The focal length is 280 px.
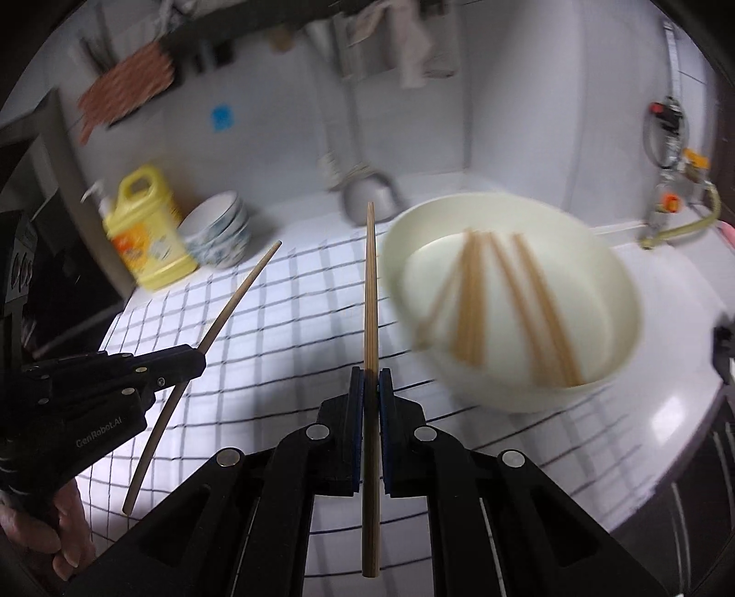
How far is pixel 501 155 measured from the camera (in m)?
0.389

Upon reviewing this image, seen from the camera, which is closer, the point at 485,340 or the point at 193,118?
the point at 485,340

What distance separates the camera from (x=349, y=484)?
65mm

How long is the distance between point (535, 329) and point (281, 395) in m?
0.264

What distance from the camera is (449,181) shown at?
0.508 meters

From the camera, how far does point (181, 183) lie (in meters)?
0.385

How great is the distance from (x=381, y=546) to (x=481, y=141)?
595 mm

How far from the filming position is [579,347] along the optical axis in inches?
8.85

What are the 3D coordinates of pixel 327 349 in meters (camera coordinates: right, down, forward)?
(-0.043, 0.039, 0.297)

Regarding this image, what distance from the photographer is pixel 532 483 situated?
0.176ft

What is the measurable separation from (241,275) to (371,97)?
36.2 centimetres

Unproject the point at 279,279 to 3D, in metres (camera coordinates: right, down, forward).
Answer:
(-0.125, -0.047, 0.379)

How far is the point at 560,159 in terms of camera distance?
26.8cm

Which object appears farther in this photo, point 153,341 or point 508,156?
point 508,156

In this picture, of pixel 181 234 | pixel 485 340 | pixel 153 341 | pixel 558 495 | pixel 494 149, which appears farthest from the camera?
pixel 494 149

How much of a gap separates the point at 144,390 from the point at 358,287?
0.919 feet

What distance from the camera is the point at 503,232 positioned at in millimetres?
356

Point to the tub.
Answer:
(629, 312)
